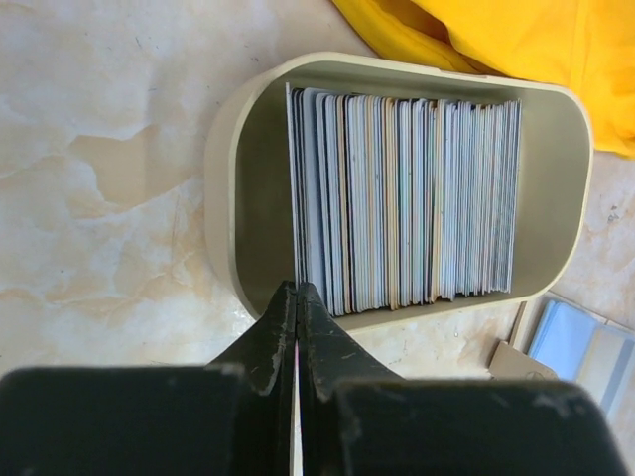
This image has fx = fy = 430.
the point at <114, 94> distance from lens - 149 millimetres.
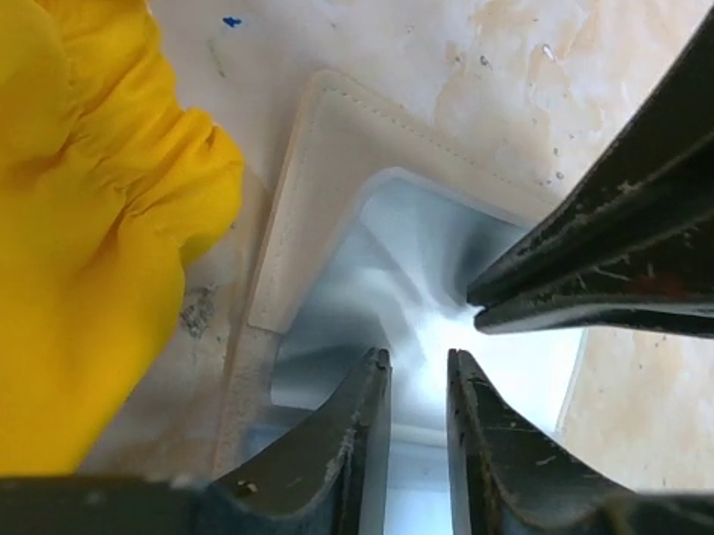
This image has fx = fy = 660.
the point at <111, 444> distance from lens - 124 millimetres.
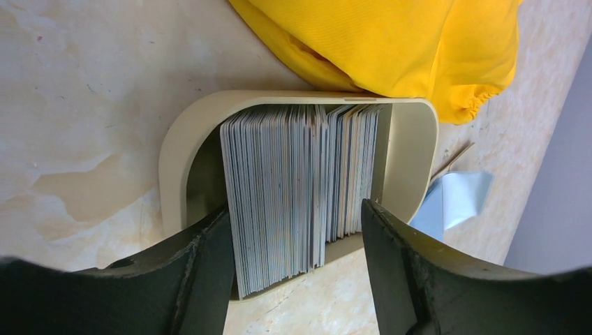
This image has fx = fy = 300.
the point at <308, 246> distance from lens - 171 millimetres.
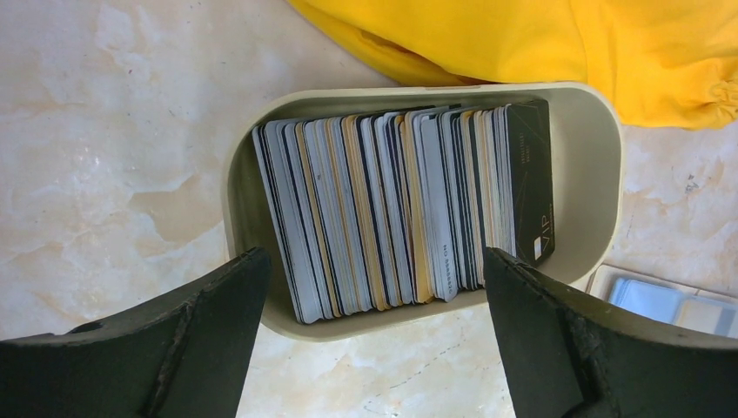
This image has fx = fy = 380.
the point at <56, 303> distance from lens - 165 millimetres.
